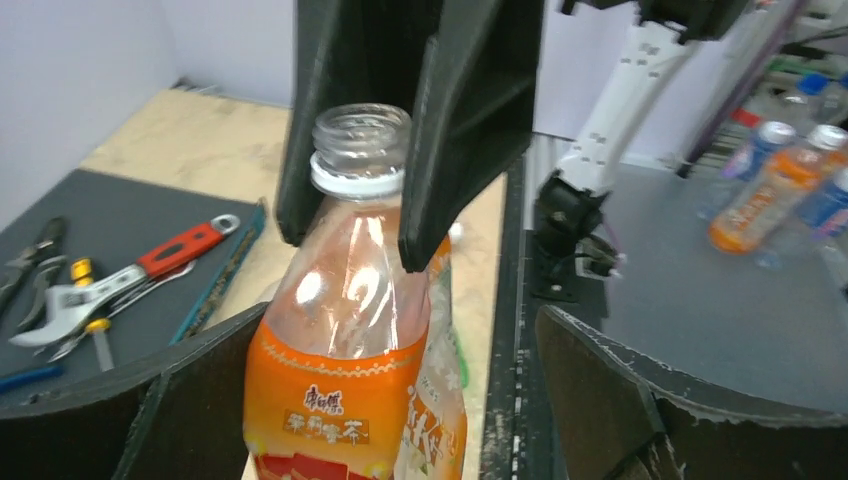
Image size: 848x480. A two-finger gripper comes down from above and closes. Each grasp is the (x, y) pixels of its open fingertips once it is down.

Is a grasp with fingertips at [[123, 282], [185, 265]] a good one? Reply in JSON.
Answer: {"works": false, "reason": "too_narrow"}

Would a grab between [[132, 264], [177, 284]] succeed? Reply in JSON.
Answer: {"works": true}

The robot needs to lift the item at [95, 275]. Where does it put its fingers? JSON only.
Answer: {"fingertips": [[101, 255], [137, 298]]}

